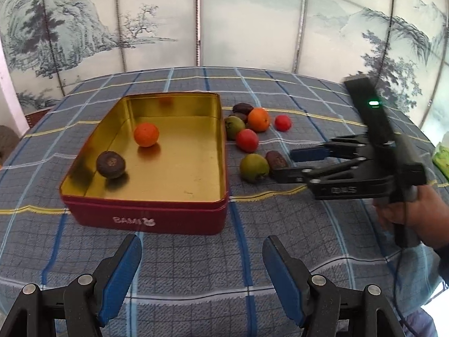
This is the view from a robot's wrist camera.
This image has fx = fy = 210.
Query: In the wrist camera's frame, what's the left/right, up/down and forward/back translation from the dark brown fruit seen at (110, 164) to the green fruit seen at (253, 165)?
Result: Right by 17.7 cm, then down by 0.3 cm, then back by 0.7 cm
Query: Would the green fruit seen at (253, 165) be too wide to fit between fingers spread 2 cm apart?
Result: Yes
